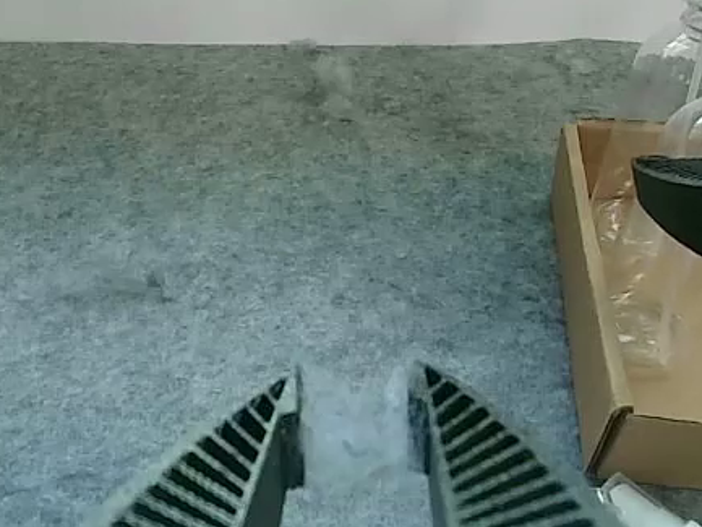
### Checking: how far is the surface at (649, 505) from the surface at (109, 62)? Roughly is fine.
about 36cm

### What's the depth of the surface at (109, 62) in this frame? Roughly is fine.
about 43cm

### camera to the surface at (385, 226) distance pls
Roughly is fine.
about 33cm

